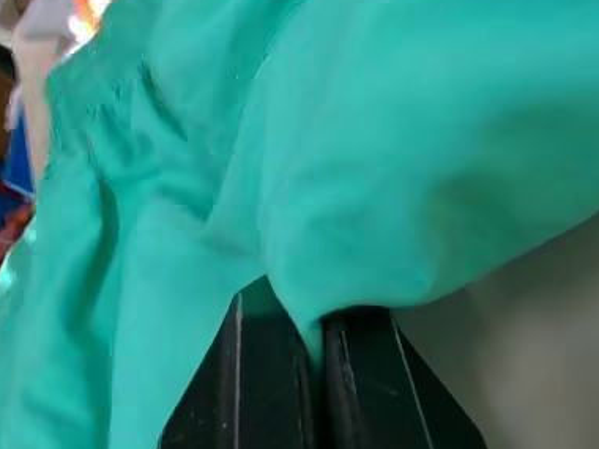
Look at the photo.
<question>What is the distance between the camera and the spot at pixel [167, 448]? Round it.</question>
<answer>6 cm</answer>
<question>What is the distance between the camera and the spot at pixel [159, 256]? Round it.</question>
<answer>13 cm</answer>
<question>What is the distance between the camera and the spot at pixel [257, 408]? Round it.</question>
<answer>6 cm</answer>
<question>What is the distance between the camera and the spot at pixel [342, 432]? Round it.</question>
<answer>6 cm</answer>
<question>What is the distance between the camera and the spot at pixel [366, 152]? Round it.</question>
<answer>7 cm</answer>
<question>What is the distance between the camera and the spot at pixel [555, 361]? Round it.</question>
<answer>9 cm</answer>
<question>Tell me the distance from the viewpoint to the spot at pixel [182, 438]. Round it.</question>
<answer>6 cm</answer>
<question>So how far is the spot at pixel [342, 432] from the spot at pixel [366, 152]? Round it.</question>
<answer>3 cm</answer>
